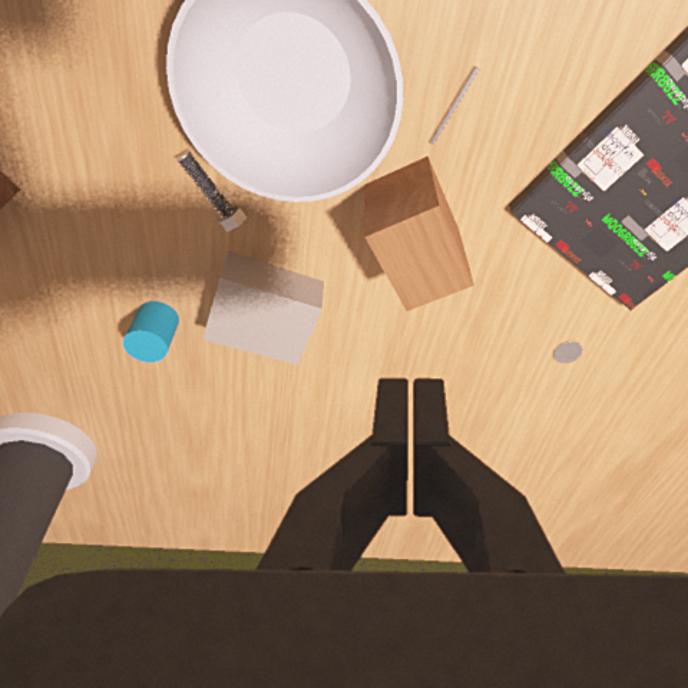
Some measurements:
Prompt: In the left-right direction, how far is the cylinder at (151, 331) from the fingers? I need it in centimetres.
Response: It's 17.8 cm to the left.

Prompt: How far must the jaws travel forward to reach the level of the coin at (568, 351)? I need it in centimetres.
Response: 26.8 cm more.

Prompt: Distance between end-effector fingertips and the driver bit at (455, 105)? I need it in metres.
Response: 0.222 m in a straight line.

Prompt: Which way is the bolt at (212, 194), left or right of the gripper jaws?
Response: Left!

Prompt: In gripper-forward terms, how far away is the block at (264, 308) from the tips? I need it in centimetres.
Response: 20.1 cm or so.

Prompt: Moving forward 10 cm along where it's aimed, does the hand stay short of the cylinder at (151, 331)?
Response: yes

